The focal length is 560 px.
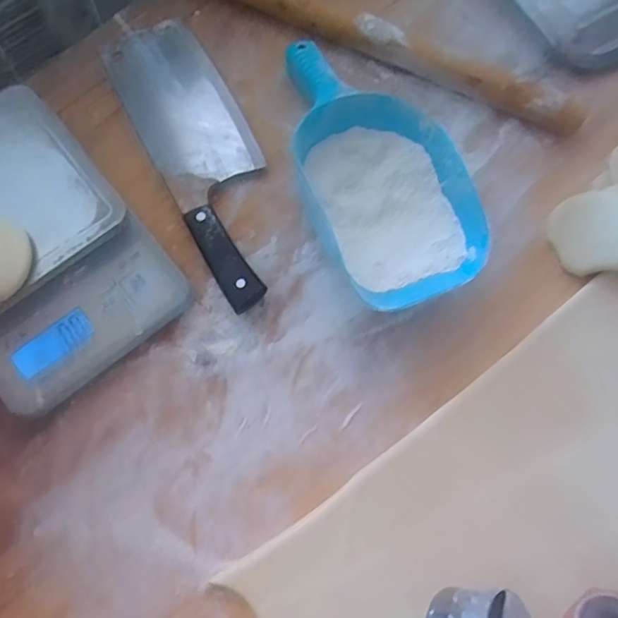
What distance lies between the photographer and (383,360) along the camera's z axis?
1.477 ft

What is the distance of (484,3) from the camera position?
21.53 inches

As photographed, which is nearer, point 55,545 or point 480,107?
point 55,545

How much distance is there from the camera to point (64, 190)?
1.423 ft

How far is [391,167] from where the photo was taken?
476 millimetres

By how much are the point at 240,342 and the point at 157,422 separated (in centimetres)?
8.8

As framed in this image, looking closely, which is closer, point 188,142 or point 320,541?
point 320,541

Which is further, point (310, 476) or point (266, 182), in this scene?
point (266, 182)

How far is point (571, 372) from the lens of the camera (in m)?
0.47

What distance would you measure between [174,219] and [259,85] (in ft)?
0.49

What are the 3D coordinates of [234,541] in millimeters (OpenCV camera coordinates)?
(-55, 170, 412)

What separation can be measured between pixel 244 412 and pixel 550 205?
316 millimetres

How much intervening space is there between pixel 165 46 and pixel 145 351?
0.948 ft

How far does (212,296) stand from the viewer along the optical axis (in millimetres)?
458

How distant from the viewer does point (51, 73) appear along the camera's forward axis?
529 mm

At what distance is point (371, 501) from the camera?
0.42 m

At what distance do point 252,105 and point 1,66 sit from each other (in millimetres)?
300

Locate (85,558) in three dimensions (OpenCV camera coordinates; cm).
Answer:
(-16.0, 17.9, 40.3)

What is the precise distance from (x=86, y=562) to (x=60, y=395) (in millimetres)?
121

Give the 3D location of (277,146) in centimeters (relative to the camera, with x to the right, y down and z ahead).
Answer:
(-2.8, -14.5, 50.1)

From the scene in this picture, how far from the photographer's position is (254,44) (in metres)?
0.53
